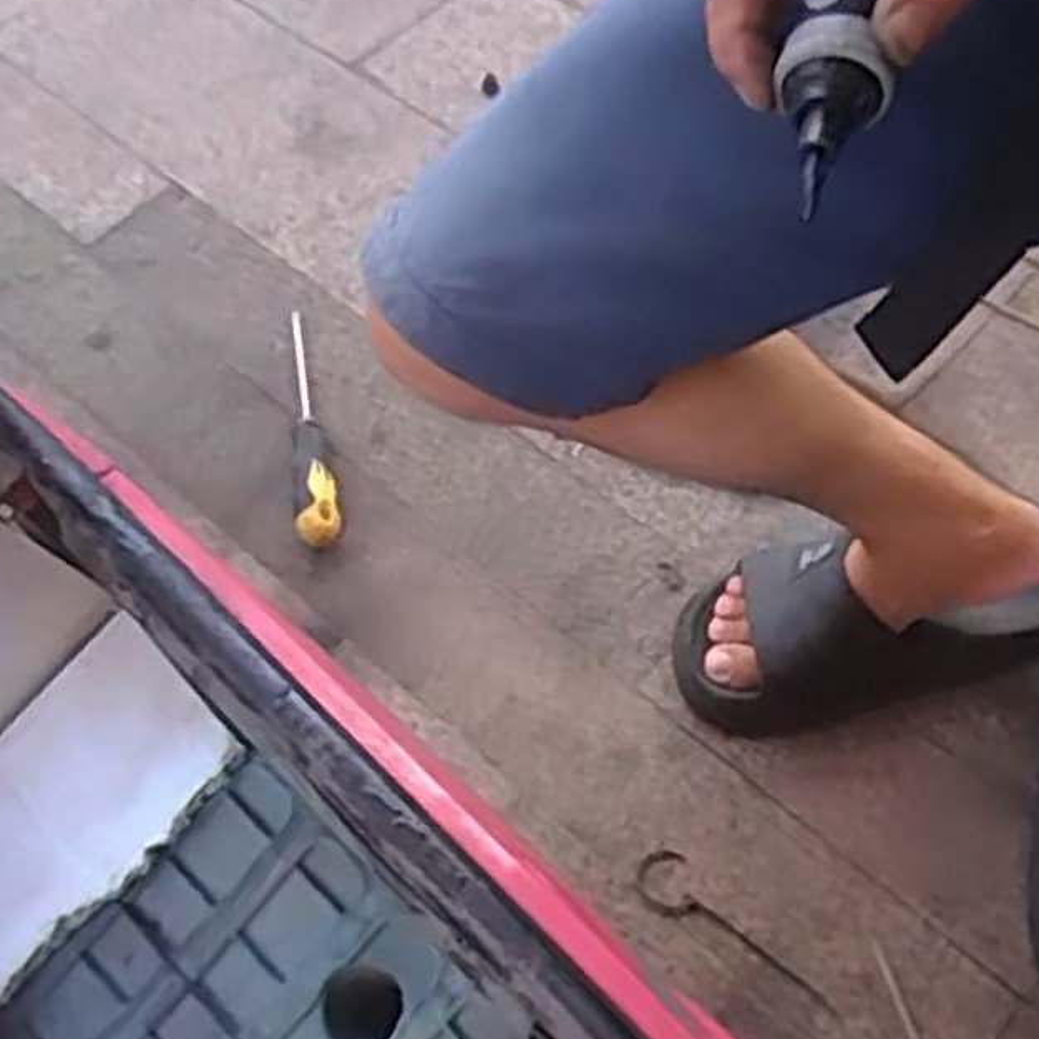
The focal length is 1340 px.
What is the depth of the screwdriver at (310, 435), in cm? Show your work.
Edge pixels: (301, 312), (306, 546)
Real size across the line of sight ≈ 17.3 cm
Size in pixels = √((306 - 301)² + (546 - 312)²) = 234 px
Depth = focal length × real size / size in pixels = 1340 × 17.3 / 234 = 99.1 cm
